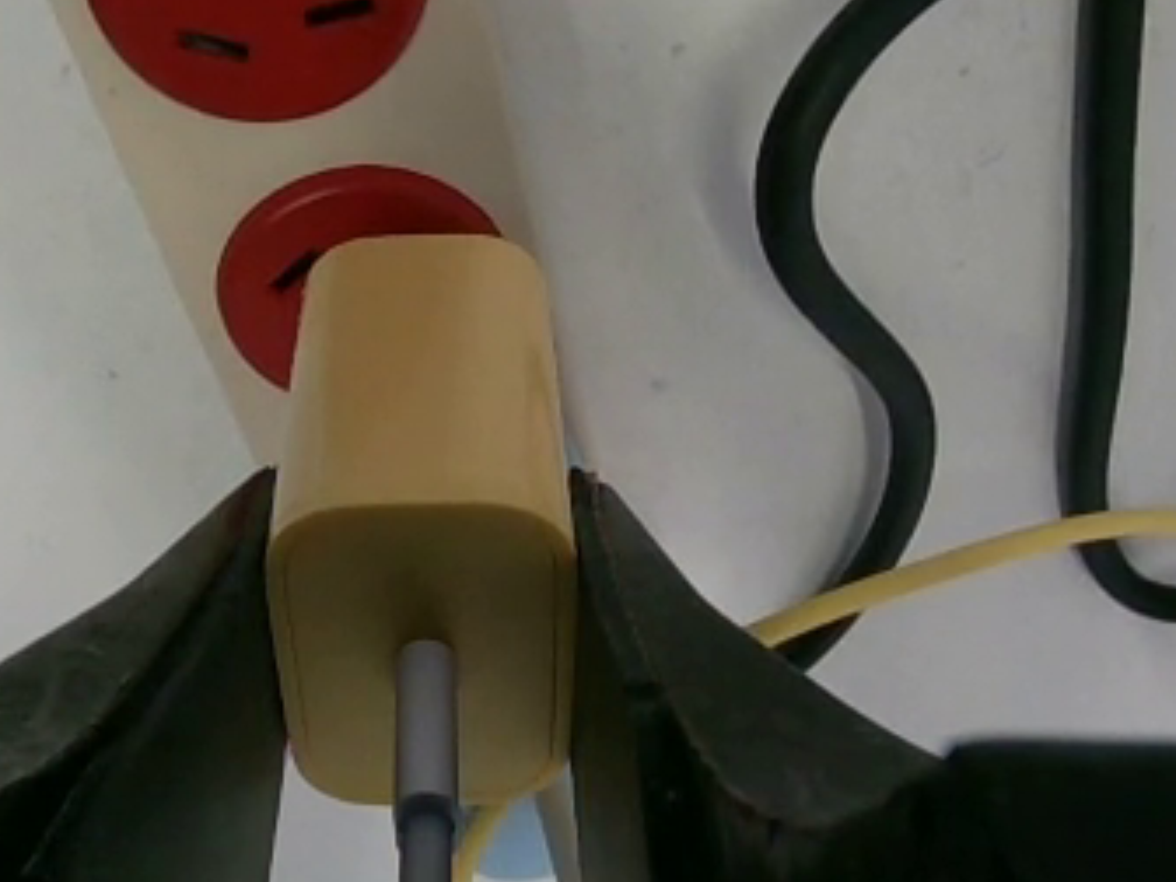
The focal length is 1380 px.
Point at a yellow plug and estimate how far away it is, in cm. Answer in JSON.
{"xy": [425, 526], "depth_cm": 11.9}
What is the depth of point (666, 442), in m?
0.235
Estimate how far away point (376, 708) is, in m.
0.099
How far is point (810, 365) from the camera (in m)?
0.227
